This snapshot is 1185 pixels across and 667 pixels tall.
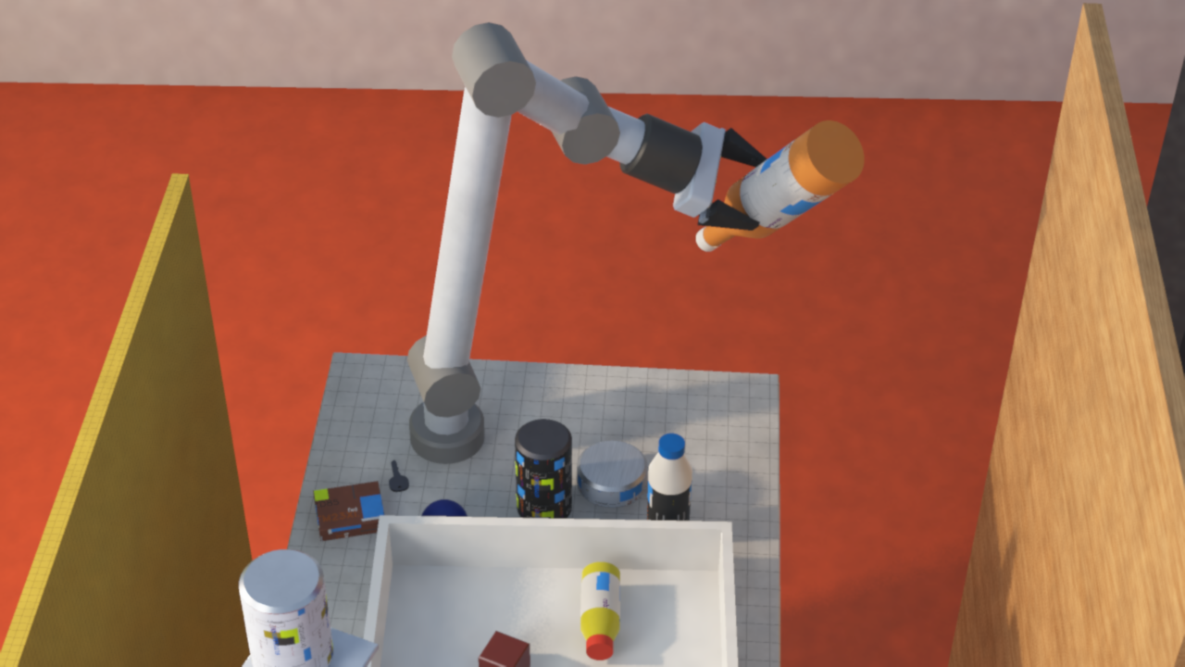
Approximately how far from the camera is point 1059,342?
2199 millimetres

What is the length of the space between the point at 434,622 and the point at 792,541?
4.788ft

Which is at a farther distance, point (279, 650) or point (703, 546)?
point (703, 546)

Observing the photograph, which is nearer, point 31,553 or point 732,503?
point 732,503

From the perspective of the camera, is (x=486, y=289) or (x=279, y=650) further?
(x=486, y=289)

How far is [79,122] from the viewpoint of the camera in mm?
4511

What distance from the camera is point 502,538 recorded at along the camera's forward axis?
2.269 meters

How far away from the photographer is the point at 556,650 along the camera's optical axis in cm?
221.4

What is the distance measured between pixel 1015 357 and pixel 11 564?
1926 millimetres

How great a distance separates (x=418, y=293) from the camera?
4.090 m

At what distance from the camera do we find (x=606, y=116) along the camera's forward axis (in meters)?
2.245

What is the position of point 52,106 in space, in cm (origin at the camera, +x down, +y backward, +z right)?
(-51.8, -455.5, -123.6)

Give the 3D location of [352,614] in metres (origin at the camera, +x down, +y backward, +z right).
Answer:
(0.318, -2.253, -0.272)

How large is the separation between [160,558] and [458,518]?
37.8cm

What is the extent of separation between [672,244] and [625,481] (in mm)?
1890

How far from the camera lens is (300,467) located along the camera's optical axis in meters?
3.726

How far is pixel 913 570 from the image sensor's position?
3.550 m
